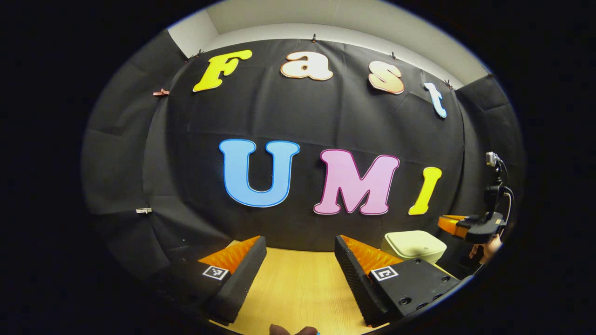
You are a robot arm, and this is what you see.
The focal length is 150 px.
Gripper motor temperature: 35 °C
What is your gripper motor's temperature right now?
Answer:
35 °C
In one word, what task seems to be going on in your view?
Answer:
Demonstration
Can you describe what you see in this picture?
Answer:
Through a fisheye view, I see colourful letters on a black cloth backdrop above a light wooden table, with two dark gripper jaws with orange parts and square markers in front and a pale green object on the right.
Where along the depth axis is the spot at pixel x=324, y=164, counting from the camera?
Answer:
56.7 centimetres
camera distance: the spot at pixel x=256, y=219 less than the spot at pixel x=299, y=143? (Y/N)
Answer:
N
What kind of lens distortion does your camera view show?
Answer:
Round fisheye distortion
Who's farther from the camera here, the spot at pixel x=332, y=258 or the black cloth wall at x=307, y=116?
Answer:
the spot at pixel x=332, y=258
